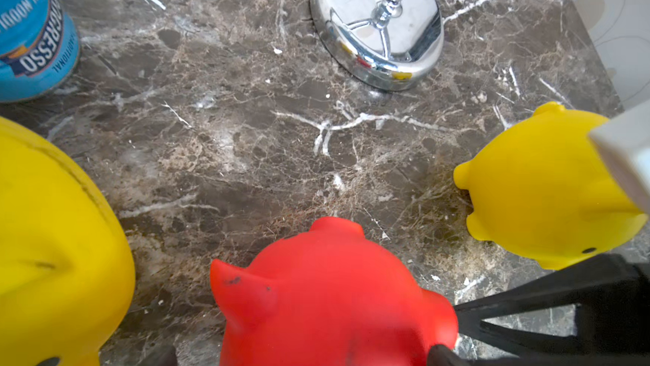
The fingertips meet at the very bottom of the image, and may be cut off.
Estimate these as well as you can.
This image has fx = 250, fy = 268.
Under 20 inches from my fingertips to the blue-labelled tin can seen at (10, 34)? Yes or no? -> yes
Is the red piggy bank seen at (334, 323) located at the right of the gripper, in this picture? Yes or no? -> yes
If the end effector should aim straight at the half-hidden yellow piggy bank seen at (40, 263), what in-plane move is needed? Report lengths in inches. Reply in plain English. -> Shift 2.8 inches to the left and 1.8 inches up.
Please tell me how far I should go up or down in the gripper's frame to center on the red piggy bank seen at (334, 323). Report lengths in inches. Reply in plain English. -> 0.6 inches up relative to the gripper axis.
How far does the half-hidden yellow piggy bank seen at (40, 263) lie from the point of view of this shot? Report lengths in inches. Reply in plain English. -> Roughly 2.7 inches from the viewpoint.
